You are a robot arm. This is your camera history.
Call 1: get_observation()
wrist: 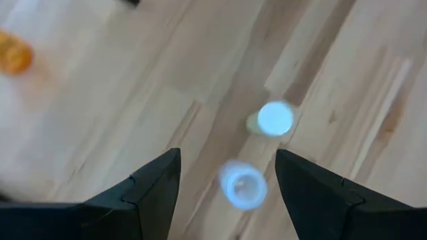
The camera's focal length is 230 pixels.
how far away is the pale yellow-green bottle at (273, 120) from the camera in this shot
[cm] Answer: 18.7 cm
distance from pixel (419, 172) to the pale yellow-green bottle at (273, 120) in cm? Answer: 21.3 cm
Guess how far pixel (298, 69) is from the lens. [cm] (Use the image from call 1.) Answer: 26.0 cm
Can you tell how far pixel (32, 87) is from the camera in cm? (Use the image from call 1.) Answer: 23.9 cm
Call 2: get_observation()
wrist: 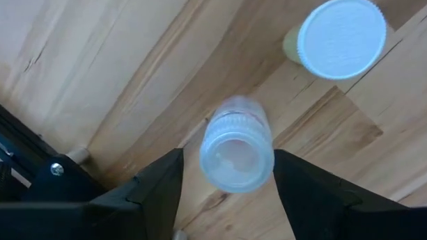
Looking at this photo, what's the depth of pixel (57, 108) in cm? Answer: 18.7 cm
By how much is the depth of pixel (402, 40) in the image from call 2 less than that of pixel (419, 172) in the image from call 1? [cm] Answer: 12.5 cm
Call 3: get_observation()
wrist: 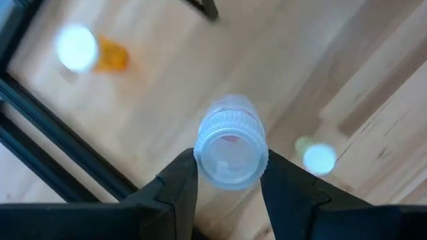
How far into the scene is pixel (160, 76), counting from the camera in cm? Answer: 29.9 cm
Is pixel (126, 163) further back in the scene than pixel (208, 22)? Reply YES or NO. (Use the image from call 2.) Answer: YES
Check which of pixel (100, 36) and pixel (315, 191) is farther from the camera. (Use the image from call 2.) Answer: pixel (100, 36)
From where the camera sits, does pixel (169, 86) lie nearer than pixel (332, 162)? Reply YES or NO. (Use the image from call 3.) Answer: NO
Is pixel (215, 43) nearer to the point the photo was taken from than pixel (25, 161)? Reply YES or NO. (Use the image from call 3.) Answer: YES
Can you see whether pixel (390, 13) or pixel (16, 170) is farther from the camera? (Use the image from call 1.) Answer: pixel (390, 13)
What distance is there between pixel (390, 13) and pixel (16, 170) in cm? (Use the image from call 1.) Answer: 45.9 cm
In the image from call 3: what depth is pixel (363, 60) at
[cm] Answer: 25.9 cm
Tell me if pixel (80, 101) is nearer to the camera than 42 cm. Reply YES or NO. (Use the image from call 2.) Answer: YES
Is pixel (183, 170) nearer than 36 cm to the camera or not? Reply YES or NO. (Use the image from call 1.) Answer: YES
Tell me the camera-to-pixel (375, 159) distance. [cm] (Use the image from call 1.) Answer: 25.9 cm
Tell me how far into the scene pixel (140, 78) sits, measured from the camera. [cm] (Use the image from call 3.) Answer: 30.3 cm
